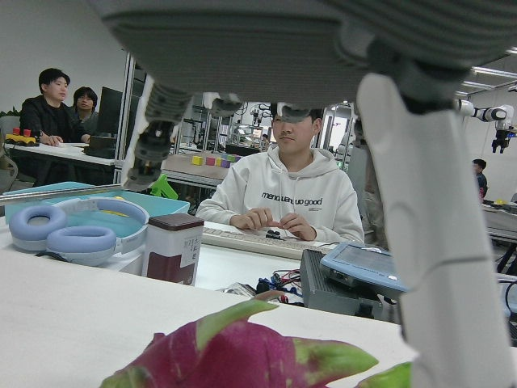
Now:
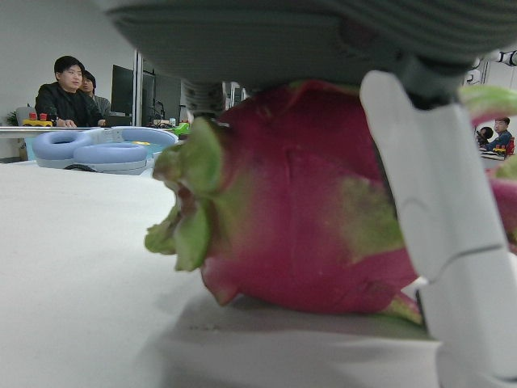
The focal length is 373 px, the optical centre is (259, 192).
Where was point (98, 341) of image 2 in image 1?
out of view
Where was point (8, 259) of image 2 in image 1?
out of view
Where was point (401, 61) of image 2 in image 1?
on the gripper
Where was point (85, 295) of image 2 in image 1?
out of view
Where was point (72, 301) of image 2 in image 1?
out of view
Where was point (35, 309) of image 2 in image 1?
out of view
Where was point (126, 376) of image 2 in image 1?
out of view
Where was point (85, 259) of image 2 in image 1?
out of view
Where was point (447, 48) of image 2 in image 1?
on the gripper
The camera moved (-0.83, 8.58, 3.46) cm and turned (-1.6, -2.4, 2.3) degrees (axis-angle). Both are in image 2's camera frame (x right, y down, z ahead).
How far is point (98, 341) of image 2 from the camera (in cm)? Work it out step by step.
Same point in image 1: out of view, so can't triangulate
Estimated depth: about 13.5 cm
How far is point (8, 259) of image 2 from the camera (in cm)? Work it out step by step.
Same point in image 1: out of view, so can't triangulate
Estimated depth: about 20.1 cm
